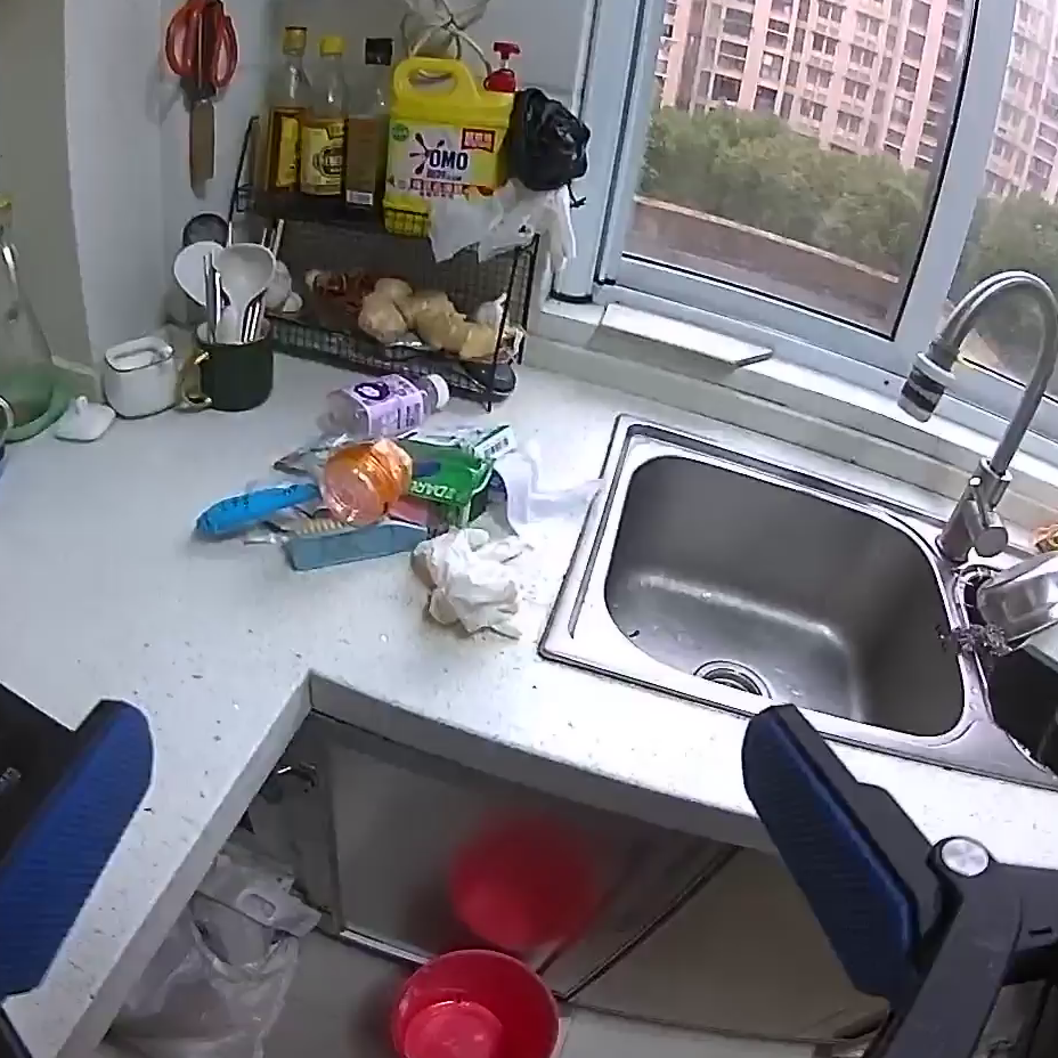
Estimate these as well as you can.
As a diptych made by cutting this image in two, which panel omits the part of the steel sink @ <774, 603>, right or left?
=> left
Where should a robot be, left or right of the steel sink @ <774, 603>, to push it away from the side edge of the picture it's nearest?
=> right
Turned upside down by a half turn, would the image show the orange wrapper @ <366, 475> in its right half?
=> yes
